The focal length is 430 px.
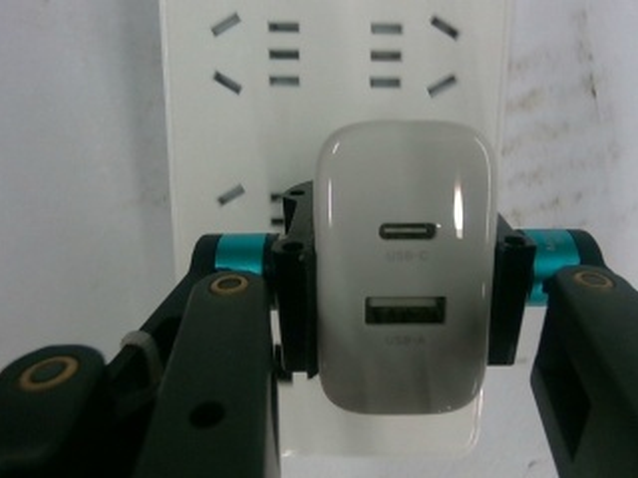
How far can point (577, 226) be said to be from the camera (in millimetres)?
137

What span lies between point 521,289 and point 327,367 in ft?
0.140

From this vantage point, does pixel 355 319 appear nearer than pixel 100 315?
Yes

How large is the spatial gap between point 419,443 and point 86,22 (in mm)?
163

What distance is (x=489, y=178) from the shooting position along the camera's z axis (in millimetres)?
81

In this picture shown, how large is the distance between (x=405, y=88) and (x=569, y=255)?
55 millimetres

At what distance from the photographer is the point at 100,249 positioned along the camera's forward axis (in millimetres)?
153

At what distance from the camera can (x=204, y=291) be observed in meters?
0.076

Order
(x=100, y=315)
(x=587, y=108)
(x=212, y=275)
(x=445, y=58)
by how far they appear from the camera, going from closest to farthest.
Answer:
(x=212, y=275), (x=445, y=58), (x=587, y=108), (x=100, y=315)

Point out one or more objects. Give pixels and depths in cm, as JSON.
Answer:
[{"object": "white charger", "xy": [405, 269], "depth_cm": 8.4}]

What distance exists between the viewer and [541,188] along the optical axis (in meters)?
0.136

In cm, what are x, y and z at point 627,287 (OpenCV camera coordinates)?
(5.3, 0.8, 7.0)

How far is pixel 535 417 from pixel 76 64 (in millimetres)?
196

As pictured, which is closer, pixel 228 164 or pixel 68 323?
pixel 228 164

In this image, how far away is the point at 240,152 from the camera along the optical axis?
0.113 m

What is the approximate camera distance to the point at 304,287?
86mm

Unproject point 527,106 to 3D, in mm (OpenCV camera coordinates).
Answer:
(66, -42, 132)

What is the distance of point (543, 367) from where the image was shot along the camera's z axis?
3.00 inches
